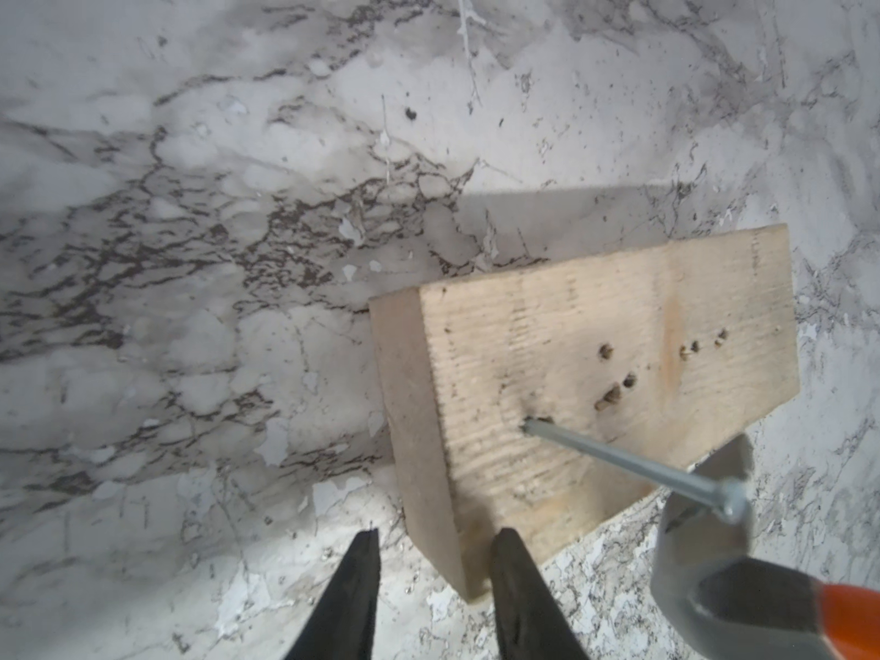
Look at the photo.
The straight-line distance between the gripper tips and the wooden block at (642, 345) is 0.09 m.
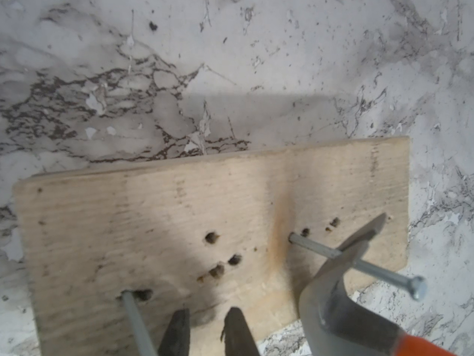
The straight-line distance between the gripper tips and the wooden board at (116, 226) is 0.05 m.
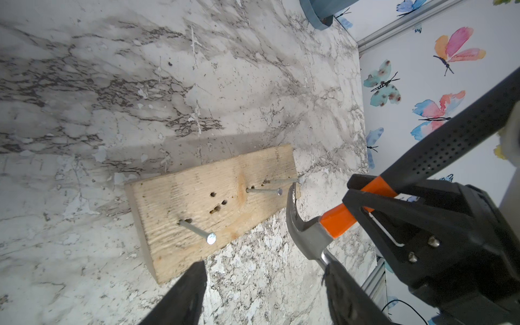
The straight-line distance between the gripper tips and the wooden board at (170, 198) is 0.10 m.
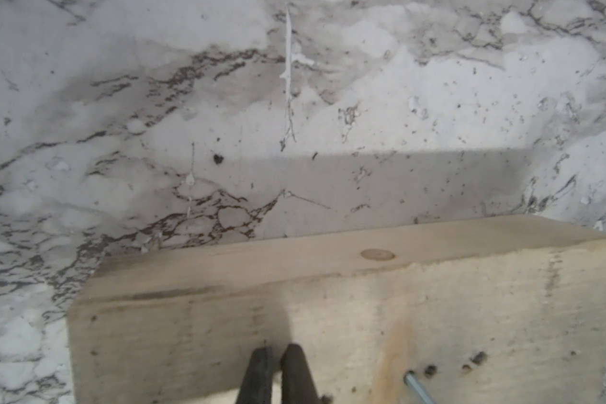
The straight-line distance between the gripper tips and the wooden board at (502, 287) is 0.08 m.
